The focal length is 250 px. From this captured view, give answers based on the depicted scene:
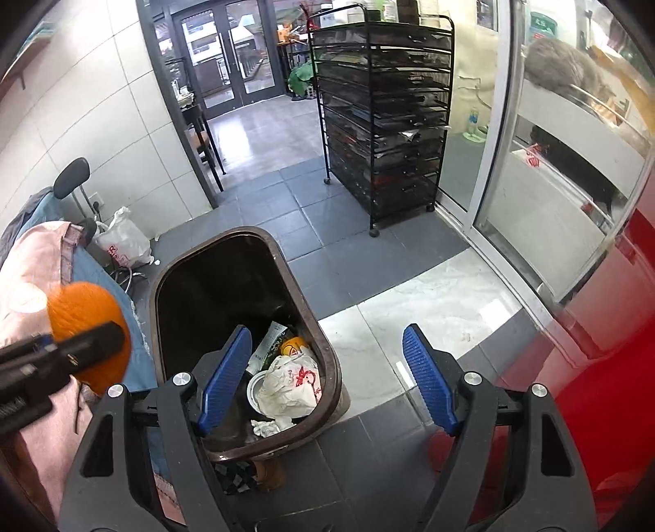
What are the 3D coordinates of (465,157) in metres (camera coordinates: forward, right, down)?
(1.327, 0.863, -0.683)

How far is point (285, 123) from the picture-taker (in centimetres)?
244.9

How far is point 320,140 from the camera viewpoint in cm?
201.9

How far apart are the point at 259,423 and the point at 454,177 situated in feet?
4.447

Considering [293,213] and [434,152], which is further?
[293,213]

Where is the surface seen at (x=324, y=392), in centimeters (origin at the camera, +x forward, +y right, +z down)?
(21.1, -0.4, 11.7)

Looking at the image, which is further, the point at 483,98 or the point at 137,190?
the point at 483,98

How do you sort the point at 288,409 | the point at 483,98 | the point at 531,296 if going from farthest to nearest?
the point at 483,98
the point at 531,296
the point at 288,409

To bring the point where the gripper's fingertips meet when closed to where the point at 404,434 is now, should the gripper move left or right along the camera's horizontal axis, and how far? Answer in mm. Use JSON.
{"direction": "right", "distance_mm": 210}

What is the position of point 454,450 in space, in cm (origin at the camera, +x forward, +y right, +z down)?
(4.6, 3.3, 4.8)

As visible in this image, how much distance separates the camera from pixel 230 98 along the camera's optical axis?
10.663 feet

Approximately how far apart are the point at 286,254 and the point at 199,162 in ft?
2.312

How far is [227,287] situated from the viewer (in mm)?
421

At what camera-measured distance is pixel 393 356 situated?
2.369 feet

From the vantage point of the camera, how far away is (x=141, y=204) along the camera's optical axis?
107.4cm

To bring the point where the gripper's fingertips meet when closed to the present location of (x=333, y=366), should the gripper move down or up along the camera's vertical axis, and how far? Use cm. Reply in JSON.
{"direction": "down", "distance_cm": 6.0}

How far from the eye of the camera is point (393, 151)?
778 mm

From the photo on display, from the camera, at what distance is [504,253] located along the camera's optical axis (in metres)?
0.801

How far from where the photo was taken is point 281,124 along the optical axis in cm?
244.6

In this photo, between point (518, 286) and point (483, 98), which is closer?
point (518, 286)

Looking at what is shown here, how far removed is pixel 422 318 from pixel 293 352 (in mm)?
489

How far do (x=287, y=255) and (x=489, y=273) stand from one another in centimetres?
82.6

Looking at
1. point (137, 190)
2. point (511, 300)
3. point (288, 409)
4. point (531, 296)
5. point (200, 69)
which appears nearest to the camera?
point (288, 409)

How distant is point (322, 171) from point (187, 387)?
1.449m

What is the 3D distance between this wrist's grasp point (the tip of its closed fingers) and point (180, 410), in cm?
8.6

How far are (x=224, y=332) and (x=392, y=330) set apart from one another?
0.519 m

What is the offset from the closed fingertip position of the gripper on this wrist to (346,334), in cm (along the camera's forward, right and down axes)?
(65.8, 5.5, 18.7)
